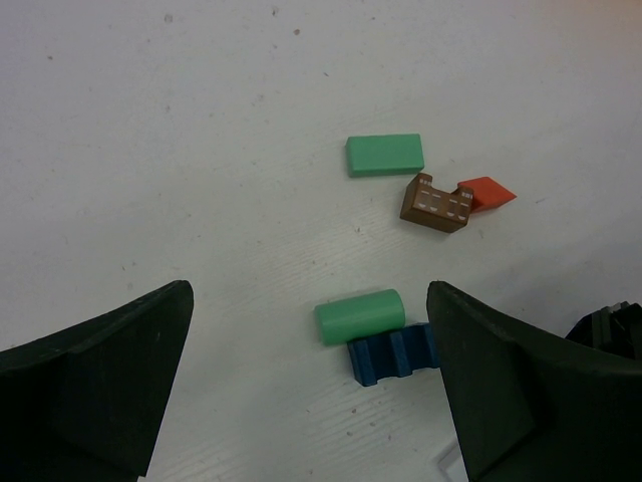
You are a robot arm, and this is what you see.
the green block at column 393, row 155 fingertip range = 196 mm
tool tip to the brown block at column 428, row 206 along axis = 131 mm
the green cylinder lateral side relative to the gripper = right
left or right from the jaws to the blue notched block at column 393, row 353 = right
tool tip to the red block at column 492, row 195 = 217 mm
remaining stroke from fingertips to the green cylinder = 63 mm
